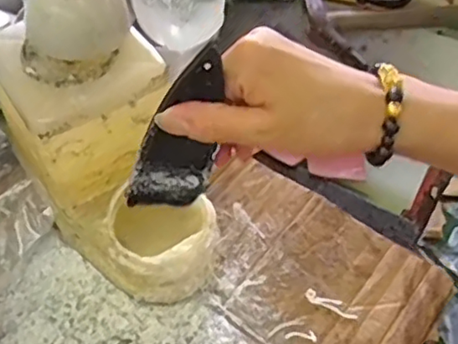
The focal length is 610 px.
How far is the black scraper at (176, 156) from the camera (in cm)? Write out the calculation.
Edge pixels: (211, 43), (161, 204)
Real span ≈ 9.7 cm
Apparent span = √((211 − 161)² + (204 − 43)²) = 169 px
Distance from the camera = focal length × real span / apparent span = 610 × 9.7 / 169 = 35.0 cm
